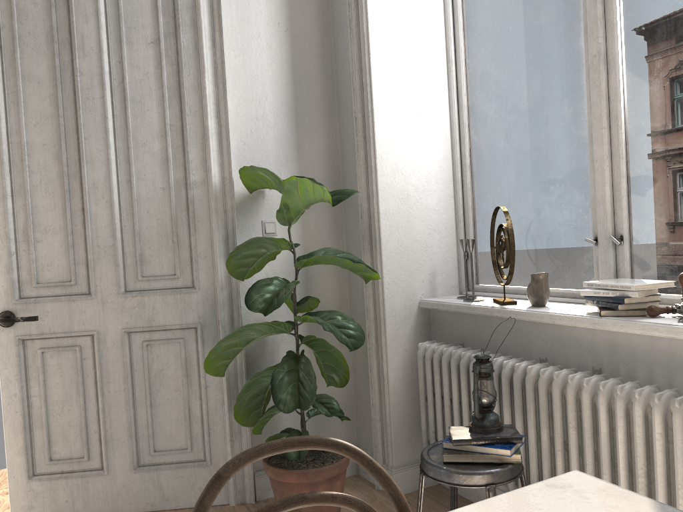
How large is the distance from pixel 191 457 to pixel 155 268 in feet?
3.10

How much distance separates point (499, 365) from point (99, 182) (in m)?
2.00

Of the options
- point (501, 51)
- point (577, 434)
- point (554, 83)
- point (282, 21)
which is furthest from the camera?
point (282, 21)

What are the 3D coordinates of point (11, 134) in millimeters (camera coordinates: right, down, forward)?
(-1559, -599, 2795)

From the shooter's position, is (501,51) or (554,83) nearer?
(554,83)

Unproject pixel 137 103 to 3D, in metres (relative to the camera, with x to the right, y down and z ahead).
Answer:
(-0.98, -0.76, 2.84)

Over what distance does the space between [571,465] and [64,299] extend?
2.31 metres

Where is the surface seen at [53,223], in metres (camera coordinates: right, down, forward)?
(-1.38, -0.18, 2.82)

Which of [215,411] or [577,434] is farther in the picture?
[215,411]

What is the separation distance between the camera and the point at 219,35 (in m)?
2.83

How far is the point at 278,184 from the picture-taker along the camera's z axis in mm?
2706

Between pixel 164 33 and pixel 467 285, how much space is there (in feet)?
6.40

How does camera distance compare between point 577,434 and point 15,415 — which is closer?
point 577,434

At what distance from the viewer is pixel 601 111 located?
2.25 meters

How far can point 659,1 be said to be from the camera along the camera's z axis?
2.07 meters

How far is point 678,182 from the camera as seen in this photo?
206 cm

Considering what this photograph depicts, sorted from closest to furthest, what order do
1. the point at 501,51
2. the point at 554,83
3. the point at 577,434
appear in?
the point at 577,434 < the point at 554,83 < the point at 501,51

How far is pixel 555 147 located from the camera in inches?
99.4

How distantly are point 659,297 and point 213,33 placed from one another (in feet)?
7.37

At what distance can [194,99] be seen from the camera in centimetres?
284

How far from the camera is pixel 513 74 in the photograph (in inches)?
107

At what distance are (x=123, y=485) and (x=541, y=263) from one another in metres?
2.24

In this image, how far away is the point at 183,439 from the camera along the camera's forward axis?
290cm
